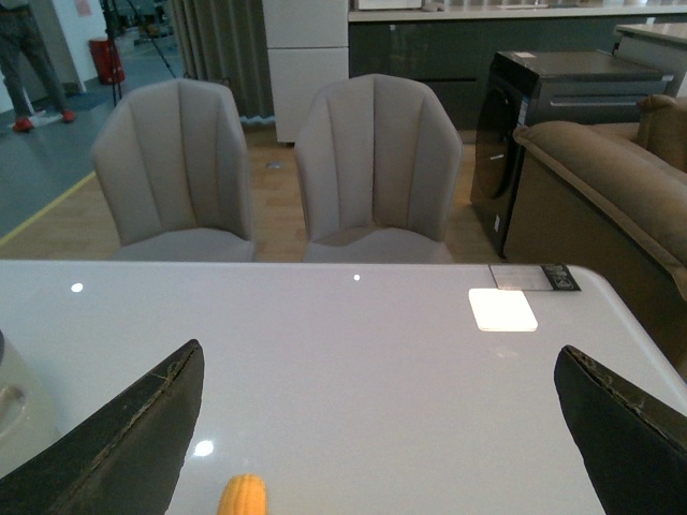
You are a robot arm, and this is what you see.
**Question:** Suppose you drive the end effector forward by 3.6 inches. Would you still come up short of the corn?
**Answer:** Yes.

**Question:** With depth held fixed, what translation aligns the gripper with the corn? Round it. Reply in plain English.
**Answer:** Move 4 inches to the left and 11 inches down to align with the corn.

